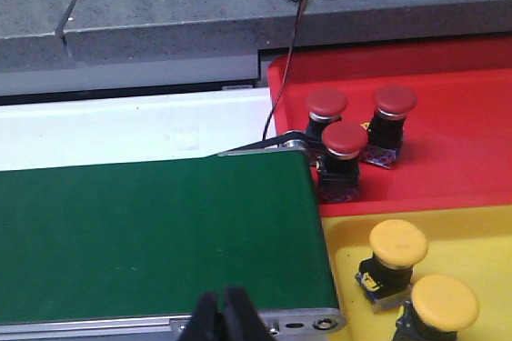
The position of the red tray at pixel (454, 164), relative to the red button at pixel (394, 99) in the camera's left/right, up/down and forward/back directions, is 77 millimeters to the right, 54 millimeters down and 45 millimeters forward.
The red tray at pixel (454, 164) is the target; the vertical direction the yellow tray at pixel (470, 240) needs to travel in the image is up.
